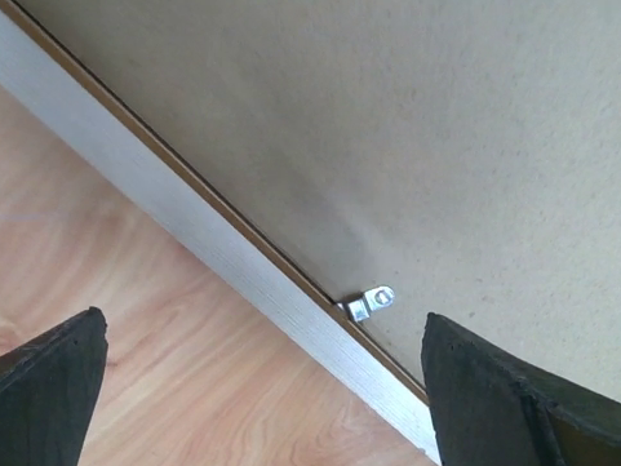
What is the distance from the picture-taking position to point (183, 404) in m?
0.21

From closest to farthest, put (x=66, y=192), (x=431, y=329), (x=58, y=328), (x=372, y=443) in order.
1. (x=58, y=328)
2. (x=431, y=329)
3. (x=66, y=192)
4. (x=372, y=443)

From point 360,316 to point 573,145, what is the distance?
0.282 ft

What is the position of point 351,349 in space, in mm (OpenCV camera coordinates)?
(14, 39, 189)

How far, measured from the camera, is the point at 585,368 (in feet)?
0.73

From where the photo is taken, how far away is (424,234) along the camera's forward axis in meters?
0.19

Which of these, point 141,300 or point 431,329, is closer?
point 431,329

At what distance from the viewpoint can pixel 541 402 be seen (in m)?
0.09

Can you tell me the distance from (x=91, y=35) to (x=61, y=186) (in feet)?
0.15

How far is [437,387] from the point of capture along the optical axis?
0.451ft

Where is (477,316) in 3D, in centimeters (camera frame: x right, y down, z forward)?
(6.0, 3.0, 20.5)

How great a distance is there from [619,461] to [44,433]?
9.5cm

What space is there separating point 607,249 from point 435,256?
59mm

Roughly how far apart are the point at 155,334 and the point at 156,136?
7.4cm

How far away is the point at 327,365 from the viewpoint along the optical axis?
0.631 feet

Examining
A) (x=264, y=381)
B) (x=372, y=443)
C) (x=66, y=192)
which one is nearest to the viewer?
(x=66, y=192)

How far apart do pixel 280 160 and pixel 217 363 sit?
0.275ft

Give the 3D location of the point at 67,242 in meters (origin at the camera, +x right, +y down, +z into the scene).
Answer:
(-0.079, 0.003, 0.176)

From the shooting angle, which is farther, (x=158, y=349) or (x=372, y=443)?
(x=372, y=443)

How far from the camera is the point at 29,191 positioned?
0.548ft

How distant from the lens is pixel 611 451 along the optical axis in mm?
71

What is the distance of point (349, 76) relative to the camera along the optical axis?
161 millimetres
